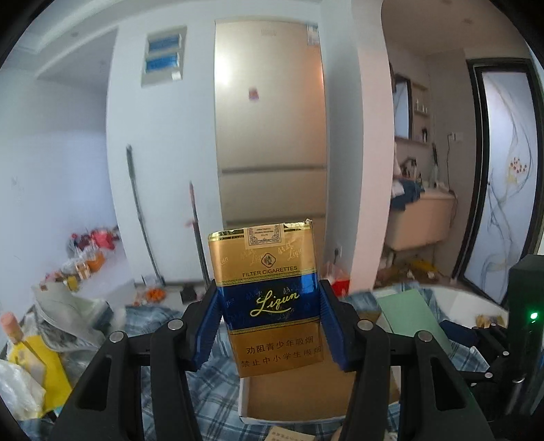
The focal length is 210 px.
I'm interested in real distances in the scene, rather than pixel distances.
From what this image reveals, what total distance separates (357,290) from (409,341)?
5.028ft

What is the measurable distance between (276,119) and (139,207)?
47.20 inches

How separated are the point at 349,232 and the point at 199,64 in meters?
1.583

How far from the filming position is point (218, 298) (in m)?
0.102

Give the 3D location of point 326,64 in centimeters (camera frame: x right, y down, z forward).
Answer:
(42.3, -121.8, 126.8)

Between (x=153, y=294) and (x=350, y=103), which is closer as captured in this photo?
(x=350, y=103)

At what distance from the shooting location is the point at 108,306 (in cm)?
35.8

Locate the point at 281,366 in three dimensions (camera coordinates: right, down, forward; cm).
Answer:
(0.5, 8.2, 9.9)

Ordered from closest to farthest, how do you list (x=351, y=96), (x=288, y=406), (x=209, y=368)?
(x=288, y=406) < (x=209, y=368) < (x=351, y=96)

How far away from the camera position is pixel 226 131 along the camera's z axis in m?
0.877

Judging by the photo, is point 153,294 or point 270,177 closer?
point 270,177

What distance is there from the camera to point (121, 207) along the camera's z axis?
53.36 inches

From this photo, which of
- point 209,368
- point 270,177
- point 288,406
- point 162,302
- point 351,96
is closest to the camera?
point 288,406

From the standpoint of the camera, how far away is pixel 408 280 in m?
1.581

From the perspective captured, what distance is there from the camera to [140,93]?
1.115 m

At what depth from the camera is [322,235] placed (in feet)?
3.635

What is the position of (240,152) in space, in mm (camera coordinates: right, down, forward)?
(-141, -308, 915)

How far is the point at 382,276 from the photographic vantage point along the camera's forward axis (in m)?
1.688

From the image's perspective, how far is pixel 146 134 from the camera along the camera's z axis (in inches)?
48.59

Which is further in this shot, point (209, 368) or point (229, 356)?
point (229, 356)

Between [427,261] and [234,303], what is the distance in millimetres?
2450

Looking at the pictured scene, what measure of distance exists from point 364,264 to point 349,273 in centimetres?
12.5

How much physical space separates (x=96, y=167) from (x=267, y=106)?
2.962 m
